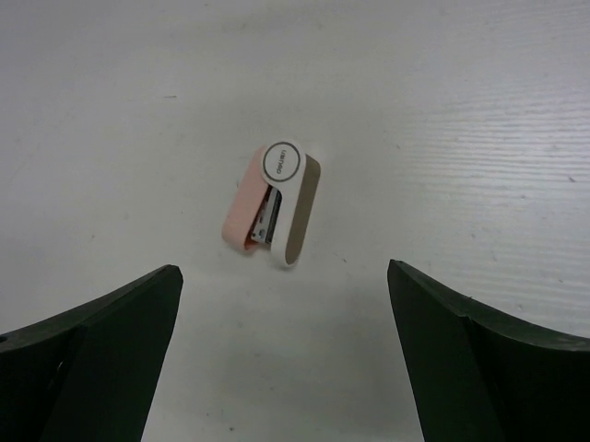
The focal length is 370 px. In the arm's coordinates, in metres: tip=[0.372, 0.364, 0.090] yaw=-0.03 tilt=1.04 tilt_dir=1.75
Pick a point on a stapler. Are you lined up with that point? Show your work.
Stapler: pixel (269, 214)
Going straight down, the gripper lands at: (324, 270)
Gap right in the picture: about -0.023 m
Gap up in the picture: about 0.030 m
Picture right, in the arm's axes = (cos(yaw), sin(yaw)) = (cos(-0.03), sin(-0.03)) = (1.000, -0.030)
Picture up, in the arm's axes = (-sin(yaw), cos(yaw)) = (0.030, 1.000)
Move = gap right * picture right + gap up * picture up = -0.023 * (1.000, -0.030) + 0.030 * (0.030, 1.000) = (-0.022, 0.031) m
Goal = tip + move = (0.372, 0.364) + (-0.022, 0.031) = (0.350, 0.395) m
Distance to move = sqrt((-0.022)^2 + 0.031^2) = 0.038 m
Lined up (within 0.02 m)? 0.038 >= 0.02, so no
